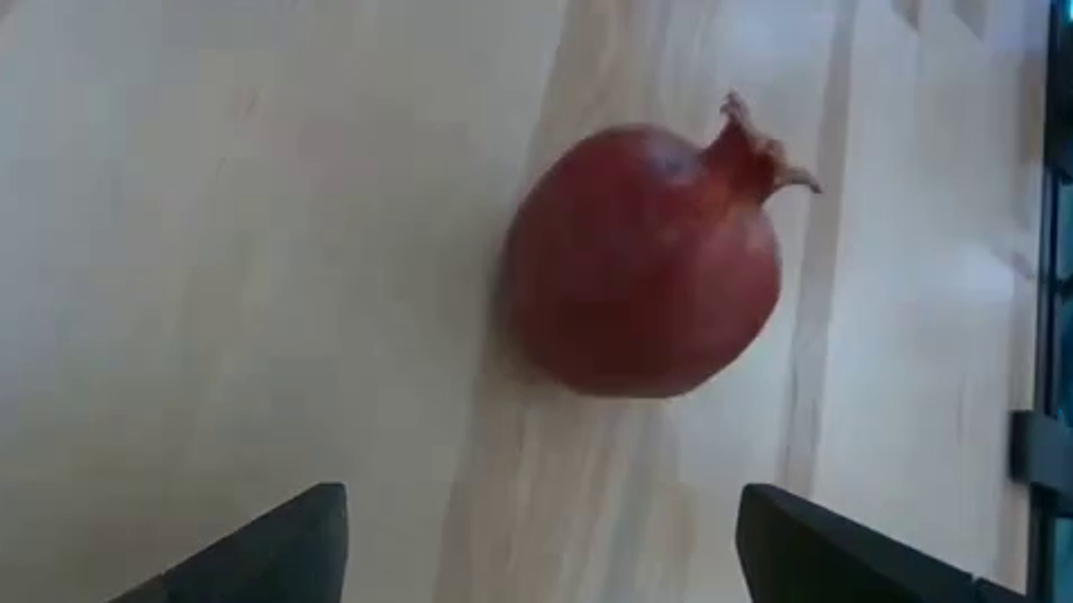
gripper aperture needed for the fruit? Tell me briefly.
Roughly 4.5 centimetres.
